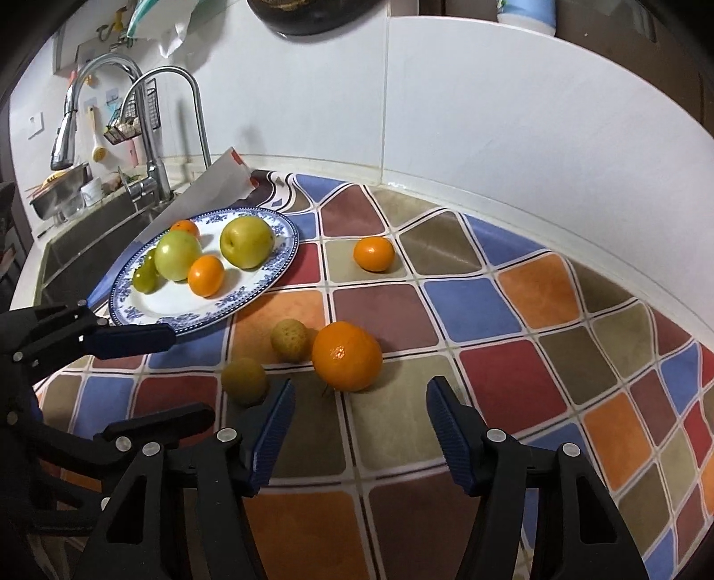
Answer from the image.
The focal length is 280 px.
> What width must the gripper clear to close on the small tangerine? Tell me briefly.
Around 3.7 cm across.
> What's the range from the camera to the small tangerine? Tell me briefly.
Somewhere near 22.8 cm.
